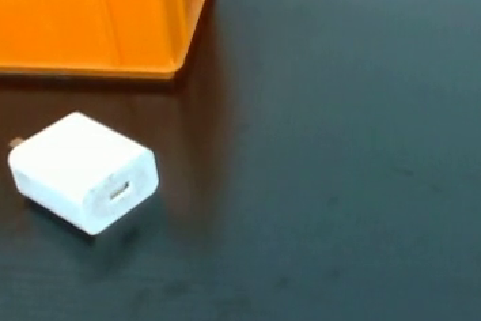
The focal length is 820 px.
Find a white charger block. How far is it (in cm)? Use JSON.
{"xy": [80, 169], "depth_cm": 40.3}
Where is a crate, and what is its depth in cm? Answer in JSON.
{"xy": [108, 4], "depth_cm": 48.3}
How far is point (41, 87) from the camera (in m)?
0.505
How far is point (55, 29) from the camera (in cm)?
49.4
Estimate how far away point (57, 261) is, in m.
0.397
